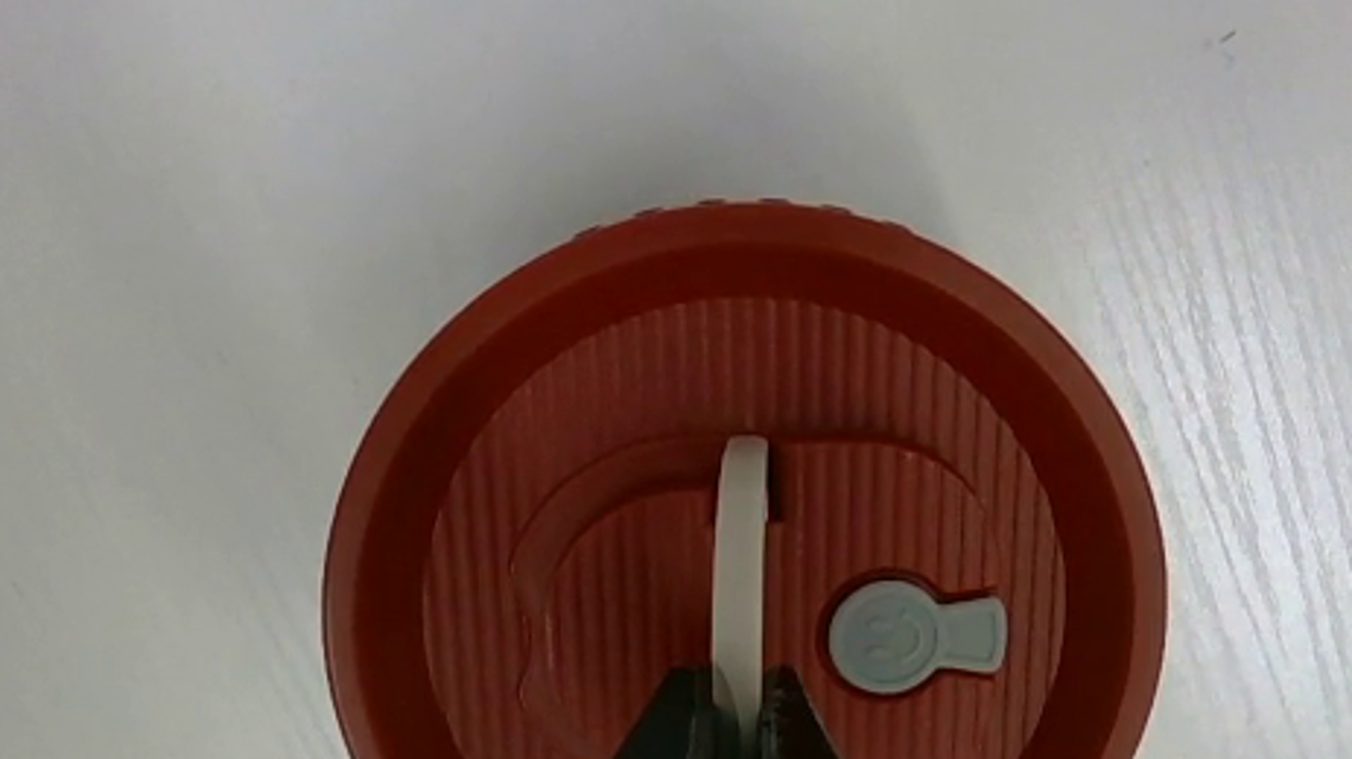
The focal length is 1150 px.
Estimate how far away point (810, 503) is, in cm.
14.6
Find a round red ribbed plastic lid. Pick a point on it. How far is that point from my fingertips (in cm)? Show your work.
Where the fingertips would meet: pixel (731, 694), depth ≈ 14.9 cm
Round red ribbed plastic lid: pixel (518, 553), depth ≈ 14.6 cm
Ahead = object depth - fingertip depth = 14.6 - 14.9 = -0.3 cm
Right of the fingertips ≈ -2.7 cm
Down from the fingertips ≈ -1.8 cm
Distance = √(ahead² + right² + down²) = √((-0.3)² + (-2.7)² + (-1.8)²) = 3.3 cm
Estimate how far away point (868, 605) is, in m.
0.148
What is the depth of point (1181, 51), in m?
0.205
